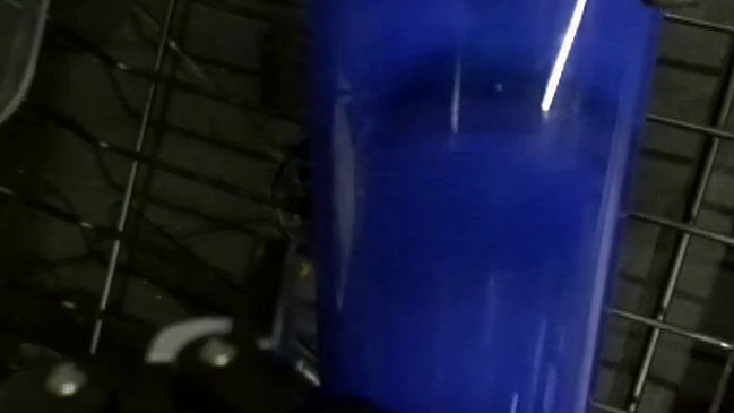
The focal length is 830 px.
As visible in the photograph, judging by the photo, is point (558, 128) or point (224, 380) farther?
point (558, 128)

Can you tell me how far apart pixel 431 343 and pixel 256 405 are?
3.26 inches

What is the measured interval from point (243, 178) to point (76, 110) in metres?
0.068

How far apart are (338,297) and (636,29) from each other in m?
0.088

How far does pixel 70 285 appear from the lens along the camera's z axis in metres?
0.302

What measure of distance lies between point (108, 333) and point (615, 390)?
0.173 metres

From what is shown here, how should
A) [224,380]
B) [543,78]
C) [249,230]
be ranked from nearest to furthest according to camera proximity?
1. [224,380]
2. [543,78]
3. [249,230]

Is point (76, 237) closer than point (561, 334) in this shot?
No

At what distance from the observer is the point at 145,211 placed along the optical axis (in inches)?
11.45

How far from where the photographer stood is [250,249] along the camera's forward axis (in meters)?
0.282

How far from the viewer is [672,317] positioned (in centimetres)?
24.4

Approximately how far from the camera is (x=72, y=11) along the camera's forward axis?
0.292m

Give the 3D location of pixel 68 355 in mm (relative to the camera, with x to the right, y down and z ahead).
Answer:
(-108, 54, 302)

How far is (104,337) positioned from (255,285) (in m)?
0.178

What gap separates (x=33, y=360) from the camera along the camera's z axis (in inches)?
10.81

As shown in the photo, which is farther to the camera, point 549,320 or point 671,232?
point 671,232

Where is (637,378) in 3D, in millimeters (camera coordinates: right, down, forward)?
(80, 51, 245)

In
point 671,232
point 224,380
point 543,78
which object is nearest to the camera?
point 224,380

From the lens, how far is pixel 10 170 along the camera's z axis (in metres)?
0.305

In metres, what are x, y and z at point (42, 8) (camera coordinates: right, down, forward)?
(-0.086, -0.052, 0.218)

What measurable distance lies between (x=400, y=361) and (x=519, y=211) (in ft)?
0.139

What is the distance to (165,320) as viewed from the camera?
0.292m

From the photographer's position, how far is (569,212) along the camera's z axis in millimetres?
176
